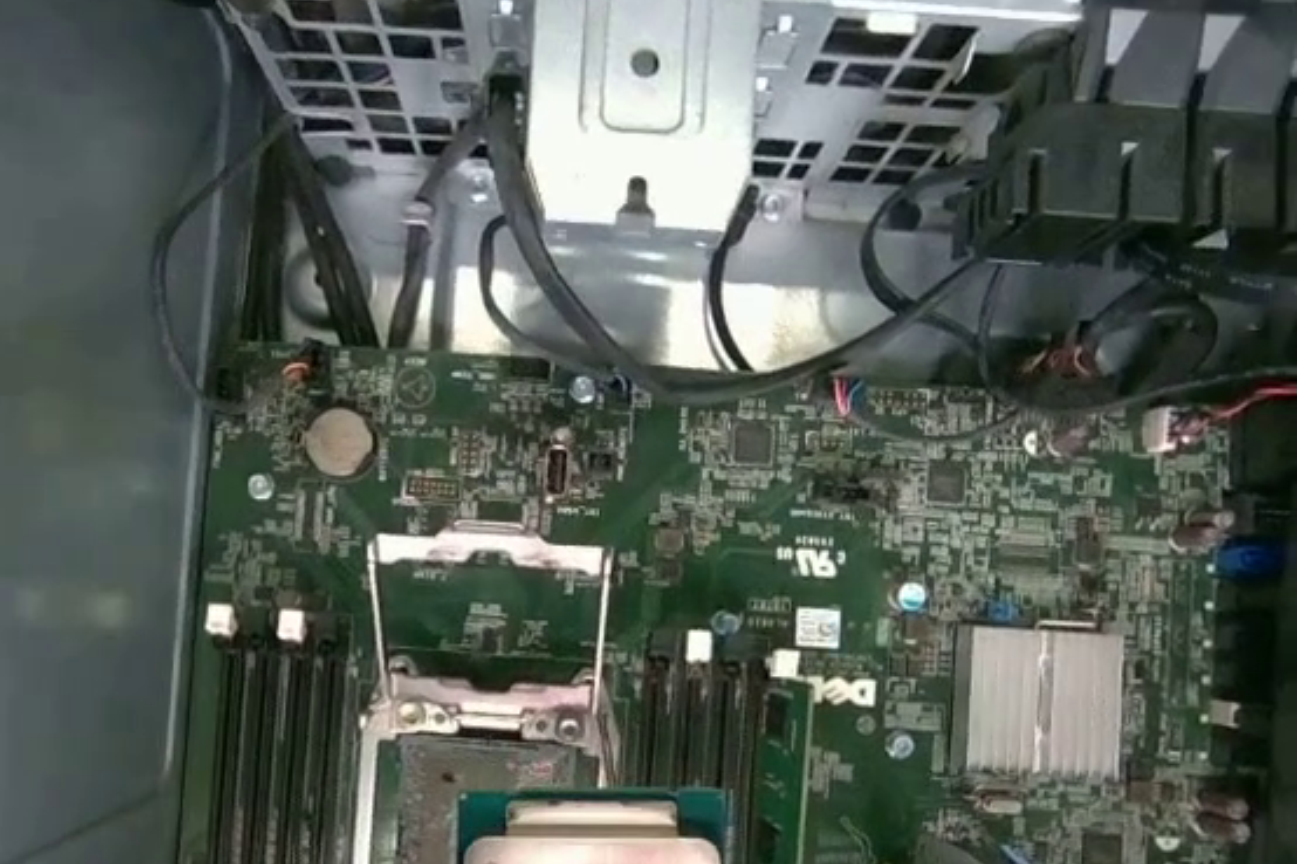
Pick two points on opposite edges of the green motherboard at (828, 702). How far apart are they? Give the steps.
True size ≈ 29.9 cm
Endpoints: (193, 674), (1205, 720)
Apparent size = √((1205 - 193)² + (720 - 674)²) = 1013 px
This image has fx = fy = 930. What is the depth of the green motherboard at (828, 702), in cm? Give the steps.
Depth = focal length × true size / apparent size = 930 × 29.9 / 1013 = 27.5 cm
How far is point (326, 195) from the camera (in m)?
0.298
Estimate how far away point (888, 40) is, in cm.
21.3
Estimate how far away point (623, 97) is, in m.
0.198
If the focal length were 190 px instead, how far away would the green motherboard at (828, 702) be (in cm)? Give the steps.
Depth = focal length × true size / apparent size = 190 × 29.9 / 1013 = 5.6 cm
